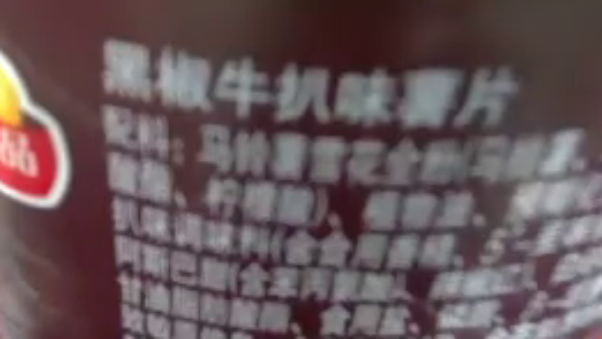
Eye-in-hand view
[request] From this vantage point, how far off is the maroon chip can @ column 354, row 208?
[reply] The maroon chip can @ column 354, row 208 sits 4.2 centimetres from the camera.
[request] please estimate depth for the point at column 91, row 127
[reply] The point at column 91, row 127 sits 4.0 centimetres from the camera.
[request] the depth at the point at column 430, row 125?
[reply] Along the camera's viewing axis, the point at column 430, row 125 is 3.9 centimetres out.
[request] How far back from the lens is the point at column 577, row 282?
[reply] Measured from the camera, the point at column 577, row 282 is 5.1 centimetres away.
